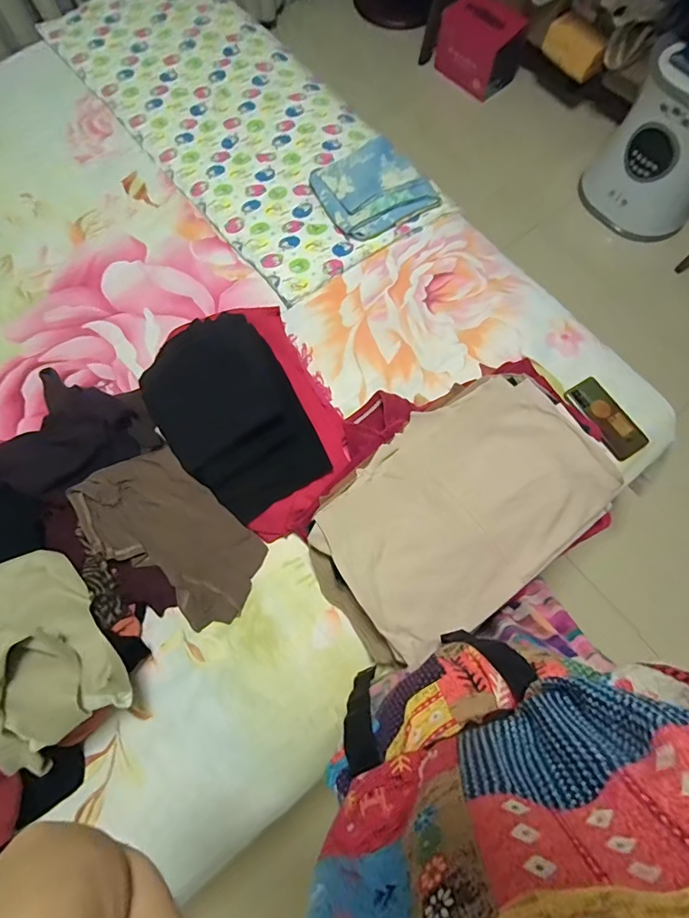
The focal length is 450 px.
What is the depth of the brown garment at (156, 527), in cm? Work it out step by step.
Opposite edges: (96, 471), (240, 614)
Actual span ≈ 33.9 cm
Span in the image = √((240 − 96)² + (614 − 471)²) = 203 px
Depth = focal length × actual span ÷ span in the image = 450 × 33.9 ÷ 203 = 75.1 cm
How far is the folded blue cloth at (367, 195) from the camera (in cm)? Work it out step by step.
Opposite edges: (327, 216), (414, 168)
Actual span ≈ 21.6 cm
Span in the image = √((414 − 327)² + (216 − 168)²) = 99 px
Depth = focal length × actual span ÷ span in the image = 450 × 21.6 ÷ 99 = 98.2 cm
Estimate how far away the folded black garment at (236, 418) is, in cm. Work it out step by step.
Opposite edges: (178, 331), (287, 498)
Actual span ≈ 33.3 cm
Span in the image = √((287 − 178)² + (498 − 331)²) = 199 px
Depth = focal length × actual span ÷ span in the image = 450 × 33.3 ÷ 199 = 75.3 cm
